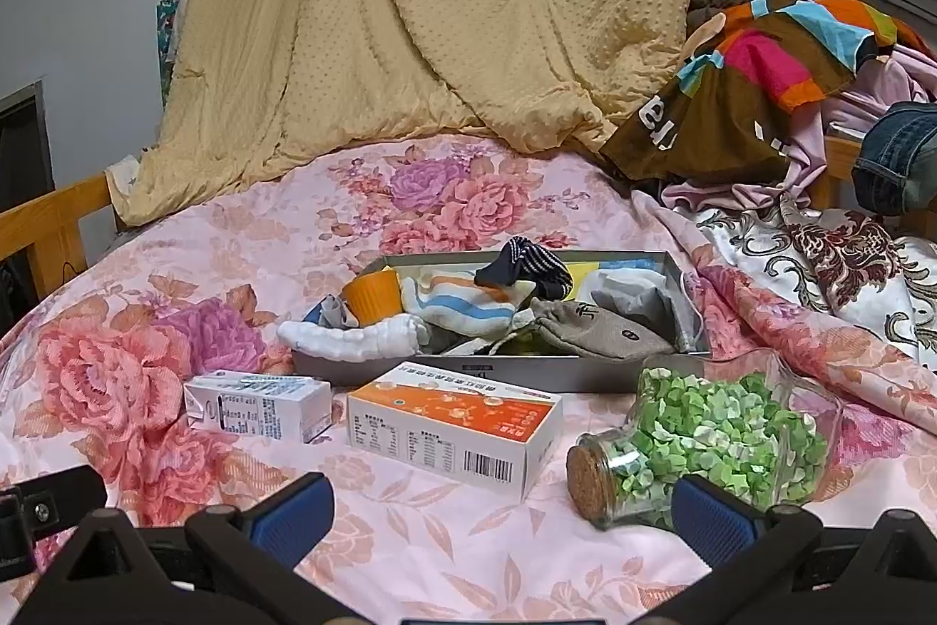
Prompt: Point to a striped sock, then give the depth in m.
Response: column 454, row 301, 0.429 metres

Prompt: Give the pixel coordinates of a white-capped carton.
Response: I'd need a view that shows the white-capped carton, and this one doesn't.

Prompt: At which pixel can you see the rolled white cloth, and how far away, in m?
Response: column 354, row 340, 0.401 metres

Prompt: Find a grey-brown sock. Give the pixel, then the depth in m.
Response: column 604, row 331, 0.392 metres

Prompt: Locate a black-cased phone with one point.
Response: This image doesn't seem to have a black-cased phone in it.

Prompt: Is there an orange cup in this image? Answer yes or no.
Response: yes

